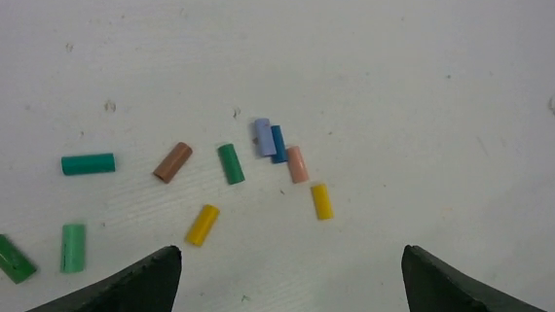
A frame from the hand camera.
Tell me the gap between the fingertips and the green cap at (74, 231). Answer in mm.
172 millimeters
